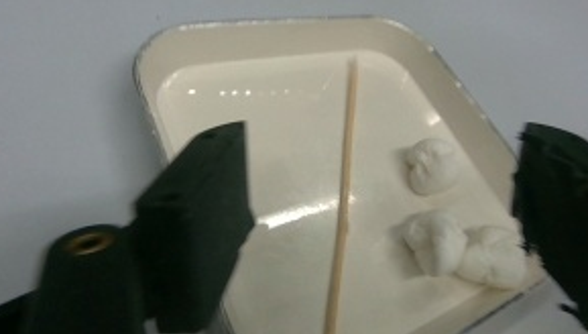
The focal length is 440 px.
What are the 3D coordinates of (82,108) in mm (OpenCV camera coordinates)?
(-78, -22, 172)

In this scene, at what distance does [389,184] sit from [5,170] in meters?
0.140

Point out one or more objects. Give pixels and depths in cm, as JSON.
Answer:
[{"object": "dough lumps", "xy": [454, 245], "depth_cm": 16.4}, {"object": "stick", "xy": [344, 210], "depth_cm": 17.7}, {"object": "tray", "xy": [216, 47], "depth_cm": 19.5}]

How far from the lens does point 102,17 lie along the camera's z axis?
0.200 m

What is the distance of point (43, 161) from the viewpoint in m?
0.157

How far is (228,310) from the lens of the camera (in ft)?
0.441

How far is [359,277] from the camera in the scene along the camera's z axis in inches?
6.42

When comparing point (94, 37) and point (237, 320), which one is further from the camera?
point (94, 37)

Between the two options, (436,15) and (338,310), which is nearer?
(338,310)

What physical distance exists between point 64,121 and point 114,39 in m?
0.047

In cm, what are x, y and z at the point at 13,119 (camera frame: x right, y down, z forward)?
(-9.6, -1.7, 16.2)

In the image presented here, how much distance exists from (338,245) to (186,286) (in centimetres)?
10.0

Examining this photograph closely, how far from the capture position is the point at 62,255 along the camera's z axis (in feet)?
0.226

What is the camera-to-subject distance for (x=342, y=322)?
0.500 feet

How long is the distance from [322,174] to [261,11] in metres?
0.103

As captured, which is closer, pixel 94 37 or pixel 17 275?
pixel 17 275

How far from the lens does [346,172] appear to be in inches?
7.41

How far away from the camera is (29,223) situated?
146 mm
